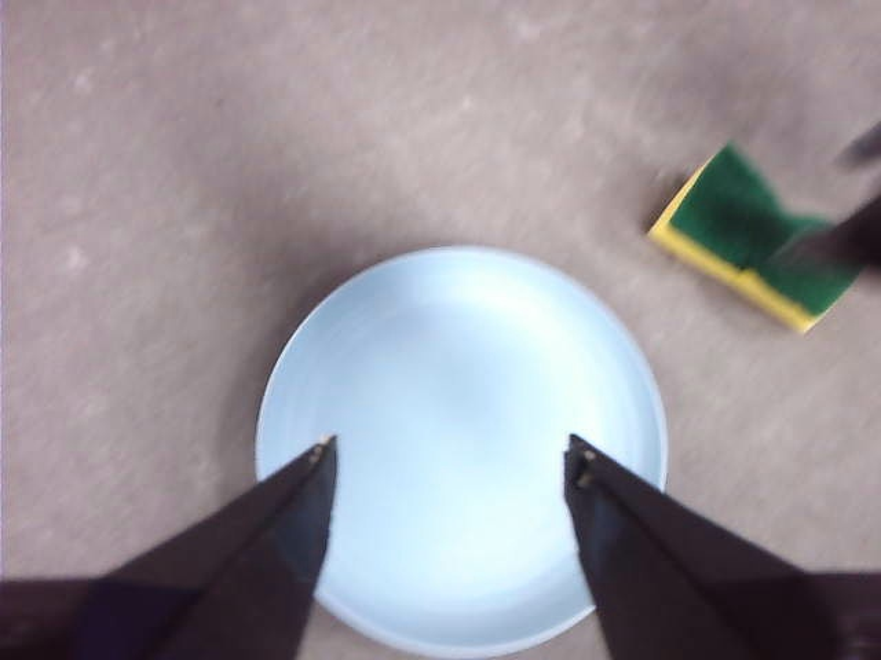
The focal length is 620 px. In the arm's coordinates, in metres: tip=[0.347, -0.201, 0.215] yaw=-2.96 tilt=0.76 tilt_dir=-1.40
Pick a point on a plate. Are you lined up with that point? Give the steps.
Plate: at (454, 363)
Going straight down, the gripper lands at: (448, 536)
Error right in the picture ~ 0.003 m
Error up in the picture ~ 0.091 m
Picture right, in the arm's axes = (cos(yaw), sin(yaw)) = (cos(-2.96), sin(-2.96)) = (-0.984, -0.181)
Picture up, in the arm's axes = (-sin(yaw), cos(yaw)) = (0.181, -0.984)
Move = error right * picture right + error up * picture up = 0.003 * (-0.984, -0.181) + 0.091 * (0.181, -0.984) = (0.014, -0.090) m
Target = tip + move = (0.347, -0.201) + (0.014, -0.090) = (0.361, -0.291) m
Length of the move = sqrt(0.014**2 + (-0.090)**2) = 0.091 m
Lined up (within 0.02 m)? 0.091 >= 0.02, so no
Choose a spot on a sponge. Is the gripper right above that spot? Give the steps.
Sponge: at (726, 226)
Going straight down, the gripper lands at: (448, 536)
Error right in the picture ~ 0.159 m
Error up in the picture ~ 0.167 m
Picture right, in the arm's axes = (cos(yaw), sin(yaw)) = (cos(-2.96), sin(-2.96)) = (-0.984, -0.181)
Picture up, in the arm's axes = (-sin(yaw), cos(yaw)) = (0.181, -0.984)
Move = error right * picture right + error up * picture up = 0.159 * (-0.984, -0.181) + 0.167 * (0.181, -0.984) = (-0.126, -0.193) m
Target = tip + move = (0.347, -0.201) + (-0.126, -0.193) = (0.221, -0.394) m
Length of the move = sqrt((-0.126)**2 + (-0.193)**2) = 0.230 m
Lined up (within 0.02 m)? 0.230 >= 0.02, so no
